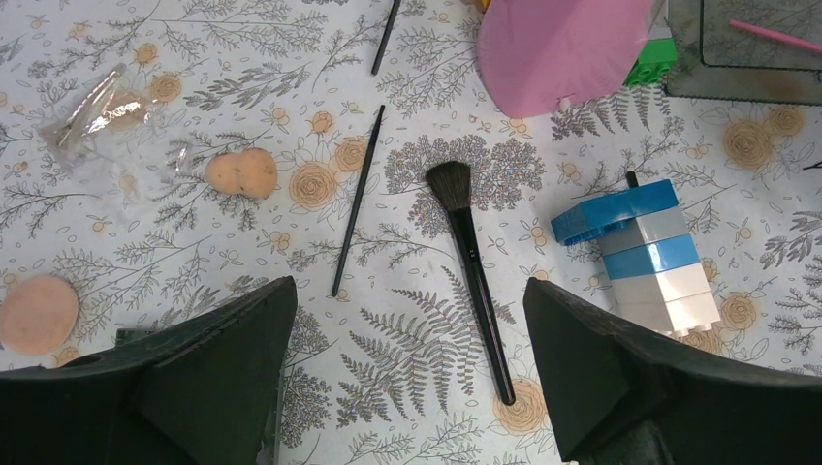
Q: Which item is closer to the fingertips of the robot's gripper, the thin black pencil @ <375, 133> or the green block @ <657, 57>?
A: thin black pencil
Q: Of the black-handled powder brush @ <449, 174> and the pink pencil @ <769, 33>, which would the gripper's fingertips have to travel farther to reach?
A: pink pencil
